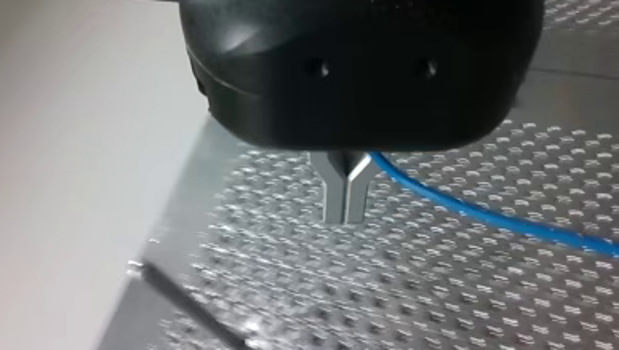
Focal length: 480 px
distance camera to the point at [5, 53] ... 63.7 centimetres
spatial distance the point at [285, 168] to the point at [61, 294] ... 22.5 centimetres
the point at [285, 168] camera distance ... 45.1 centimetres
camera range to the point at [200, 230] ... 43.0 centimetres
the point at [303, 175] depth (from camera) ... 44.4 centimetres
